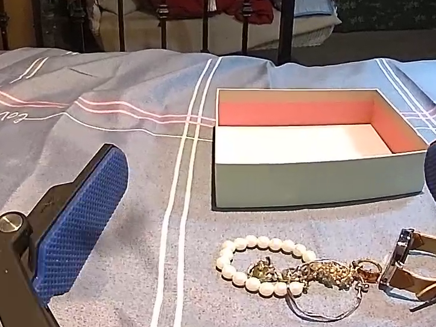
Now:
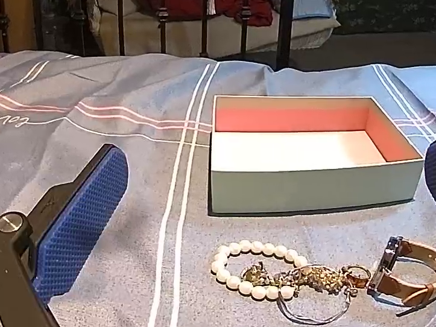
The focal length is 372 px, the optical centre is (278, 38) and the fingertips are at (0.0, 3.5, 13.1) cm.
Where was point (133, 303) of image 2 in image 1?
[135, 301]
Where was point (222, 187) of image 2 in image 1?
[226, 181]
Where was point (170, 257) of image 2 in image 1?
[174, 253]
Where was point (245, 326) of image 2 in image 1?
[253, 324]
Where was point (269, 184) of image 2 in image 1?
[275, 178]
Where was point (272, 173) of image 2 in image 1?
[278, 166]
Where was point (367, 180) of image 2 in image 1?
[375, 173]
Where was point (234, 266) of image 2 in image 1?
[240, 262]
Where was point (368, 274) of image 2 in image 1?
[379, 268]
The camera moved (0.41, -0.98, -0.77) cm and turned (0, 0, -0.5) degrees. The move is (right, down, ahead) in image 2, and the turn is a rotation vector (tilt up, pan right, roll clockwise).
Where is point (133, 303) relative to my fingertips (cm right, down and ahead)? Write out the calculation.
In image 1: (135, 301)
Lens distortion: too large to triangulate
Depth: about 18.1 cm
Right of the camera: about -9.3 cm
Down from the camera: about 17.1 cm
Offset = (right, down, depth) - fingertips = (-9.3, 17.1, 18.1) - (0.0, 3.5, 13.1) = (-9.3, 13.6, 5.0) cm
Is that point where the fingertips would close? no
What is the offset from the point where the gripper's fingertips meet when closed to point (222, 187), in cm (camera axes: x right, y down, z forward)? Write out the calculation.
In image 1: (226, 181)
Lens distortion: too large to triangulate
Depth: about 29.1 cm
Right of the camera: about -4.7 cm
Down from the camera: about 12.5 cm
Offset = (right, down, depth) - fingertips = (-4.7, 12.5, 29.1) - (0.0, 3.5, 13.1) = (-4.7, 9.0, 16.0) cm
Is that point where the fingertips would close? no
